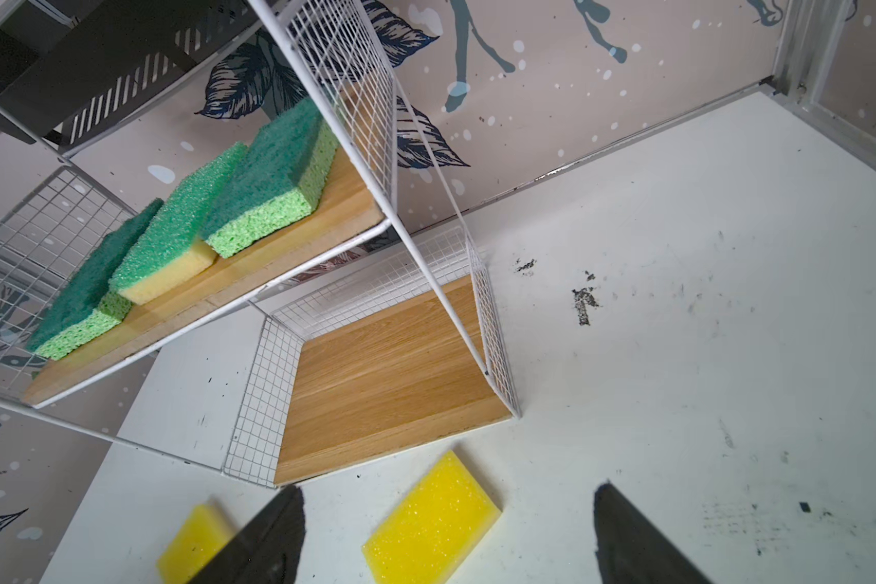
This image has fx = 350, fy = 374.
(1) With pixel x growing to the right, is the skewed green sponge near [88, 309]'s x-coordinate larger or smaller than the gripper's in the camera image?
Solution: Smaller.
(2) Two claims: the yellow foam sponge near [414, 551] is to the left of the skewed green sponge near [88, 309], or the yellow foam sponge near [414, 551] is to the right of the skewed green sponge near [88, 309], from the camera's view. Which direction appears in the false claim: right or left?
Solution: Left.
